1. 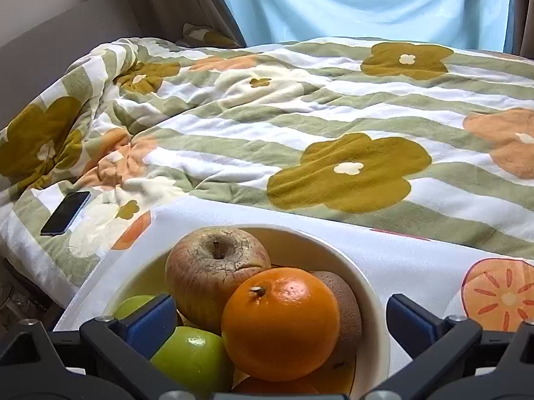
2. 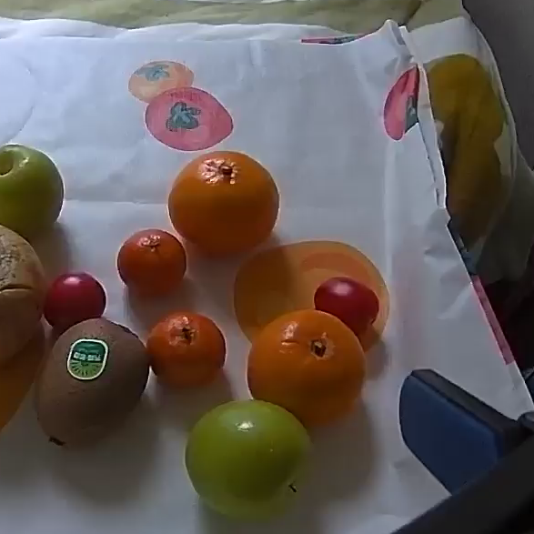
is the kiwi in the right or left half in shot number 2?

Left

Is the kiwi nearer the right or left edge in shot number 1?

Right

